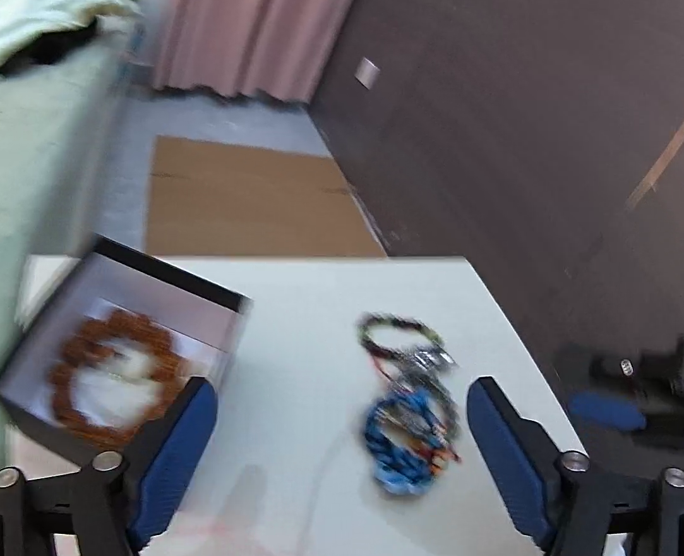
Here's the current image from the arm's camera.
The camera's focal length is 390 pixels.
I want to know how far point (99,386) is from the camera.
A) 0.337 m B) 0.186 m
B
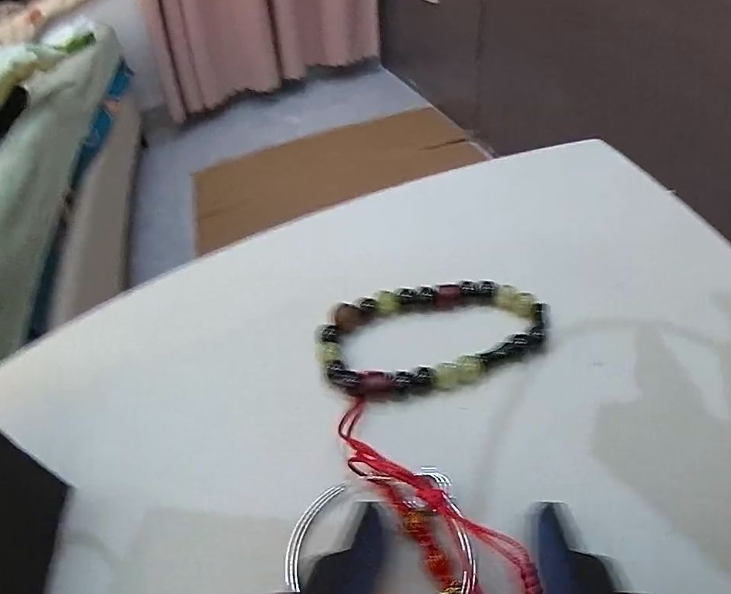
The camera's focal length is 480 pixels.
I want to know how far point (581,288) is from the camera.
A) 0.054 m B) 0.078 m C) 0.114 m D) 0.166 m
D
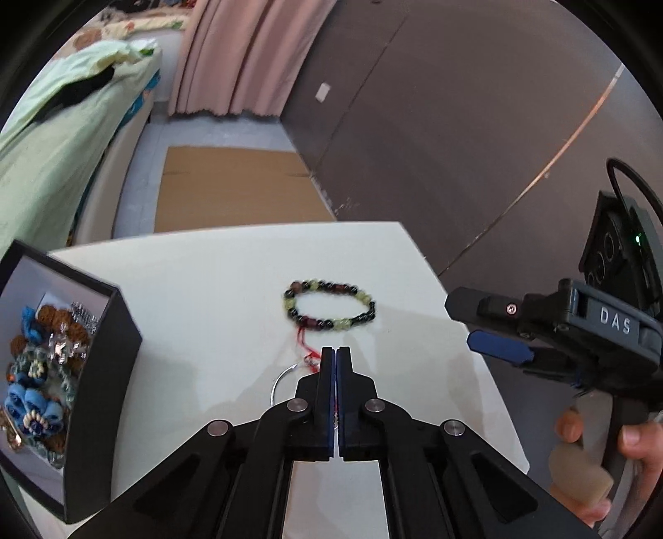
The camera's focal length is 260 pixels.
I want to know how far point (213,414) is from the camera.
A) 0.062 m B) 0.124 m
B
